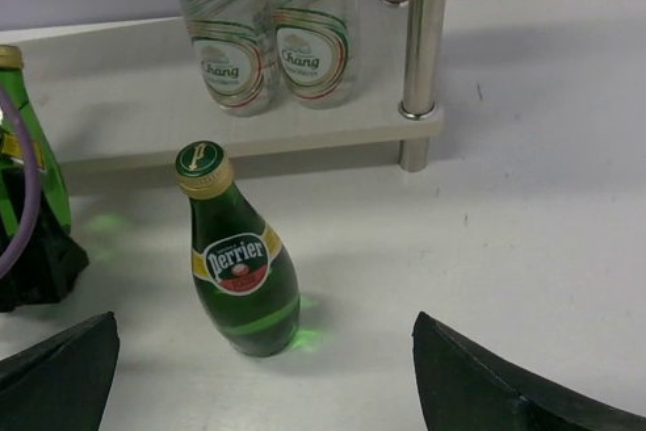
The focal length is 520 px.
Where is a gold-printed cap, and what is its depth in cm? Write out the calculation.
Position in the image: (205, 166)
Edges: (199, 142), (210, 198)
Size in the image = sqrt((210 - 199)^2 + (198 - 142)^2) = 57 px
Real size ≈ 2.8 cm
Distance = focal length * real size / size in the image = 520 * 2.8 / 57 = 25.5 cm
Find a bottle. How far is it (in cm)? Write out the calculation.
Position in the image: (242, 268)
Edges: (192, 269), (272, 229)
Size in the image = sqrt((272 - 192)^2 + (269 - 229)^2) = 89 px
Real size ≈ 5.3 cm
Distance = focal length * real size / size in the image = 520 * 5.3 / 89 = 31.0 cm
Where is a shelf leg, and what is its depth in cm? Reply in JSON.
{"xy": [423, 38], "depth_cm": 35.8}
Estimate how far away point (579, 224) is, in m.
0.41
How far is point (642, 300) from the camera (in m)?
0.37
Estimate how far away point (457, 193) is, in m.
0.45
